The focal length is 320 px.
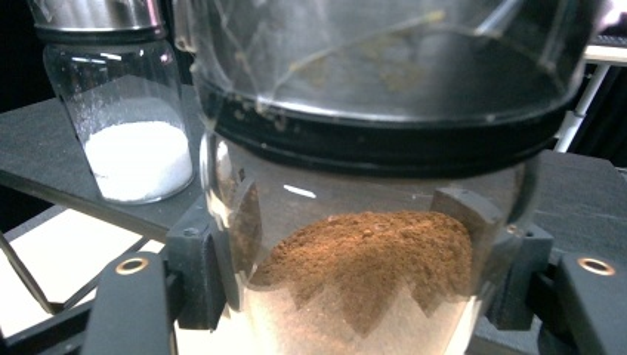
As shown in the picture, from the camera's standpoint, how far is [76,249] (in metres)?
0.42

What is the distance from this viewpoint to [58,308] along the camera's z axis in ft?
1.15

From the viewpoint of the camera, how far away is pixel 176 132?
0.21 metres

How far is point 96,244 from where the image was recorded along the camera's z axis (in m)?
0.43

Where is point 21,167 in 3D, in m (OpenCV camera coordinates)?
(-0.208, -0.007, 0.228)

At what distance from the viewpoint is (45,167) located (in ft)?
0.75

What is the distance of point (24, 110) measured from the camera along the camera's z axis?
0.31 metres

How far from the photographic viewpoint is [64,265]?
0.40 meters

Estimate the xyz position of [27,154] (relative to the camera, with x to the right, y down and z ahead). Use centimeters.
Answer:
(-21.8, -1.7, 24.3)

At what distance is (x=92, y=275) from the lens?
0.39 m

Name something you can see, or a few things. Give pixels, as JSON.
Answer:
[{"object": "white powder jar", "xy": [133, 141]}, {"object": "brown powder jar", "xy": [370, 259]}]

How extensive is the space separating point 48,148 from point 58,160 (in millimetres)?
26
